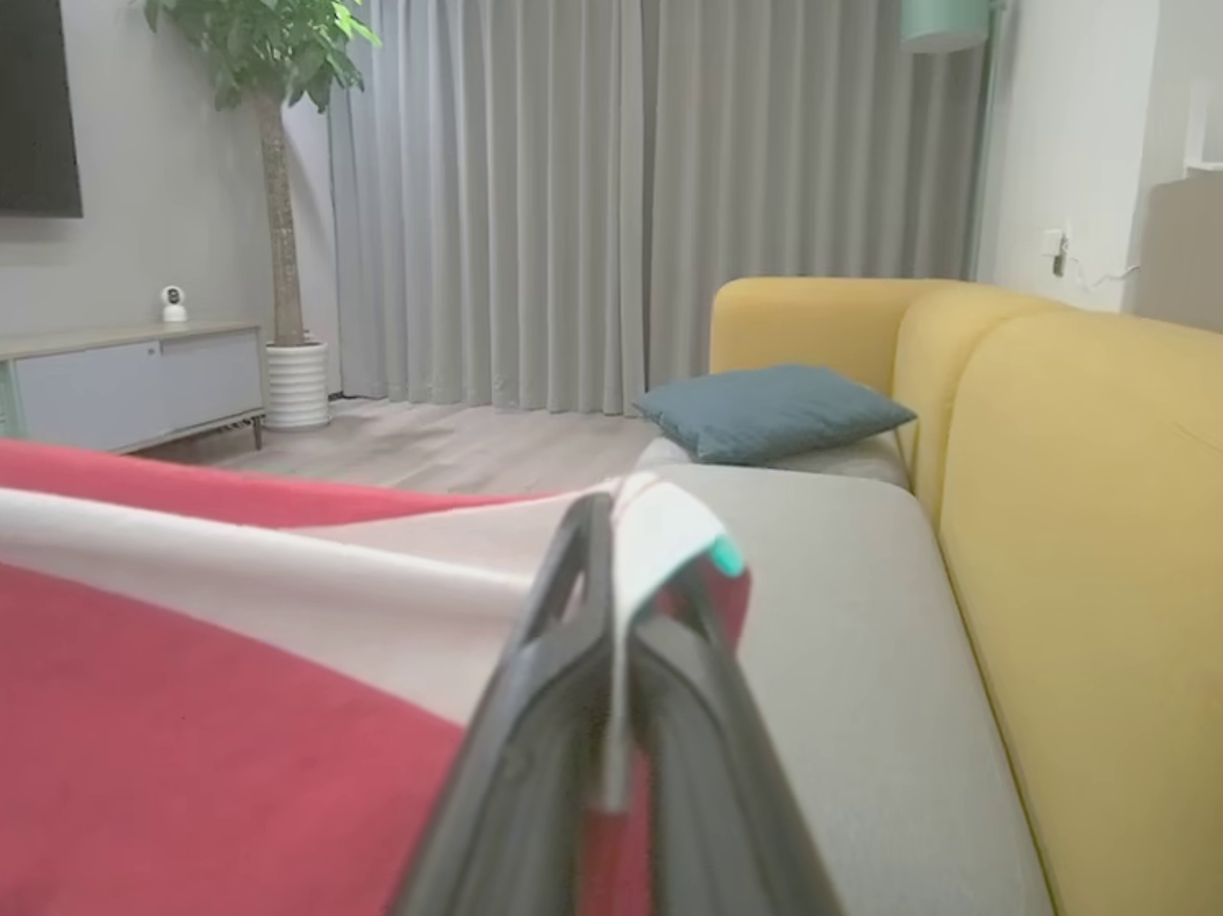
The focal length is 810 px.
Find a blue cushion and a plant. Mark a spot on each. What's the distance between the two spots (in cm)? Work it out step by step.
Blue cushion: at (759, 415), depth: about 167.7 cm
Plant: at (263, 13), depth: about 303.2 cm
Offset in the image plane: about 227.9 cm
Depth offset = 303.2 - 167.7 = 135.5 cm
Total distance = sqrt(offset in the image plane^2 + depth offset^2) = sqrt(227.9^2 + 135.5^2) = 265.1 cm
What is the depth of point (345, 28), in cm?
326.3
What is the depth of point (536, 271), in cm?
390.6
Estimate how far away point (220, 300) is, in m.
3.382
